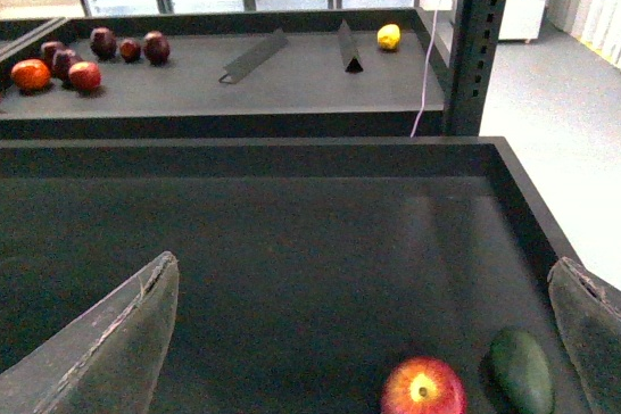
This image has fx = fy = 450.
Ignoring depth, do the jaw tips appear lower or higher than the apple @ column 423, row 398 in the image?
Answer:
higher
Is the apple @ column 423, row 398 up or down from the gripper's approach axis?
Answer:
down
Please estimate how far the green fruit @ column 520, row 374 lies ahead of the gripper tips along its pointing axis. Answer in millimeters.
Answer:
approximately 214 mm
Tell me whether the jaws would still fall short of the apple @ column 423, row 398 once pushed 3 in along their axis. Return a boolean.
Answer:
true
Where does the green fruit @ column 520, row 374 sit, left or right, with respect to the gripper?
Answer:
right
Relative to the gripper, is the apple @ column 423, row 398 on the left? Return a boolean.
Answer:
false
